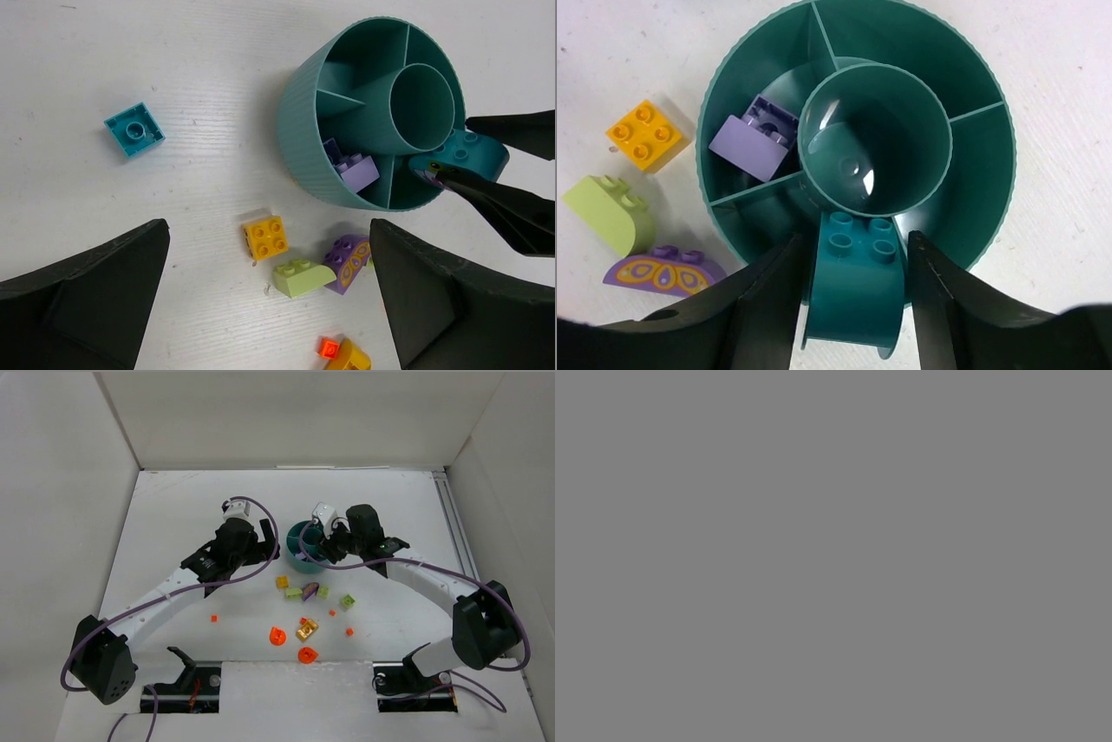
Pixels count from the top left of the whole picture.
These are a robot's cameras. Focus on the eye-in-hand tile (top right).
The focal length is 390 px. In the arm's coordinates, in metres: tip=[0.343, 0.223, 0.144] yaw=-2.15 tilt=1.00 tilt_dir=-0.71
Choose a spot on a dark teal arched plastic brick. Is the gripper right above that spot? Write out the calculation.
Dark teal arched plastic brick: at (853, 286)
Going straight down, the gripper lands at: (855, 241)
Gap right in the picture ≈ -0.005 m
Gap up in the picture ≈ -0.015 m
Picture right, in the arm's axes = (cos(yaw), sin(yaw)) = (cos(-2.15), sin(-2.15)) = (-0.547, -0.837)
Picture up, in the arm's axes = (-sin(yaw), cos(yaw)) = (0.837, -0.547)
Move = gap right × picture right + gap up × picture up = -0.005 × (-0.547, -0.837) + (-0.015) × (0.837, -0.547) = (-0.010, 0.012) m
New position = tip + move = (0.343, 0.223) + (-0.010, 0.012) = (0.333, 0.235) m
Length of the move = √((-0.010)² + 0.012²) = 0.016 m
Lined up (within 0.02 m)? 0.016 < 0.02, so yes
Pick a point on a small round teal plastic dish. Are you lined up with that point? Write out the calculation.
Small round teal plastic dish: at (891, 29)
Going straight down, the gripper lands at: (855, 241)
Gap right in the picture ≈ 0.024 m
Gap up in the picture ≈ 0.109 m
Picture right, in the arm's axes = (cos(yaw), sin(yaw)) = (cos(-2.15), sin(-2.15)) = (-0.547, -0.837)
Picture up, in the arm's axes = (-sin(yaw), cos(yaw)) = (0.837, -0.547)
Move = gap right × picture right + gap up × picture up = 0.024 × (-0.547, -0.837) + 0.109 × (0.837, -0.547) = (0.078, -0.080) m
New position = tip + move = (0.343, 0.223) + (0.078, -0.080) = (0.421, 0.143) m
Length of the move = √(0.078² + (-0.080)²) = 0.112 m
Lined up (within 0.02 m)? 0.112 ≥ 0.02, so no
